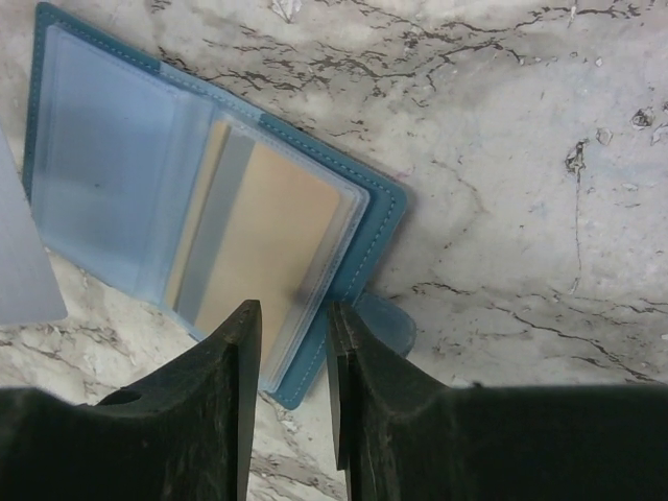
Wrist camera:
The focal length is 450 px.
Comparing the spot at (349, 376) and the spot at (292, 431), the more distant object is the spot at (292, 431).
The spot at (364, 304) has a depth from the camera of 0.16m.
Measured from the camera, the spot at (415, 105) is 0.14m away.
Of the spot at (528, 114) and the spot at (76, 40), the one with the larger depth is the spot at (76, 40).
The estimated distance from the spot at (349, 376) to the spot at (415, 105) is 0.09m.
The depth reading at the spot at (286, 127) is 0.15m.
